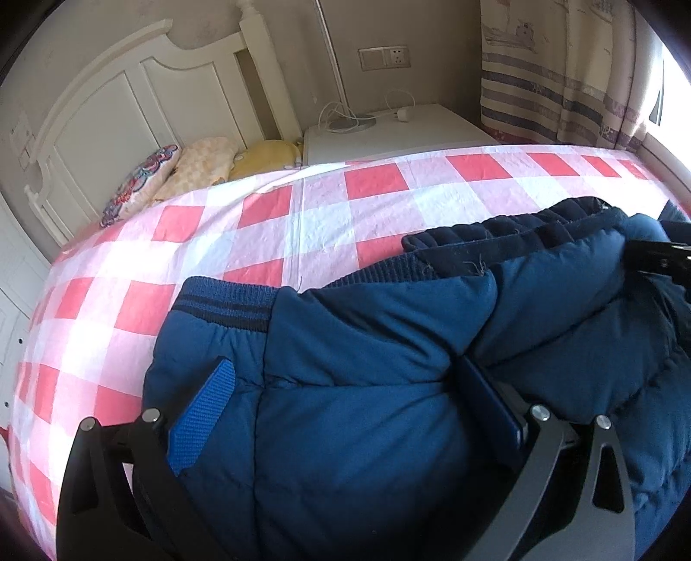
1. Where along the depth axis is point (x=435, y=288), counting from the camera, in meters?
0.108
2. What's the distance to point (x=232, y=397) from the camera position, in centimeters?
10.7
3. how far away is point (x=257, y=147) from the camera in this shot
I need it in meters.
0.772
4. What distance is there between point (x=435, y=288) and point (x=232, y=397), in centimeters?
10.3
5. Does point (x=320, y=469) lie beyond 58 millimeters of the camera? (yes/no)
Yes.
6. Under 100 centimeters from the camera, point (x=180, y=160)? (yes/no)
Yes.
